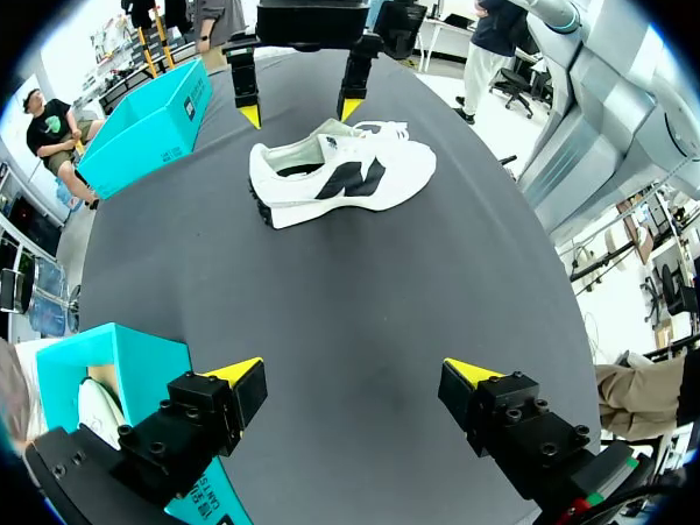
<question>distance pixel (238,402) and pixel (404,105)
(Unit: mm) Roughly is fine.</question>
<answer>652 mm</answer>
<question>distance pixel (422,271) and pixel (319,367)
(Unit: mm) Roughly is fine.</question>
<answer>186 mm</answer>
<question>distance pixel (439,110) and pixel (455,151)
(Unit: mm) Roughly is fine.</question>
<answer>180 mm</answer>
